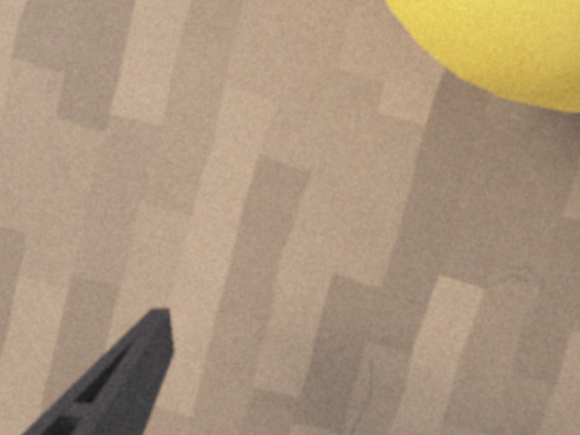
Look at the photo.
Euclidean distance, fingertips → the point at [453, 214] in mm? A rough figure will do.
22 mm
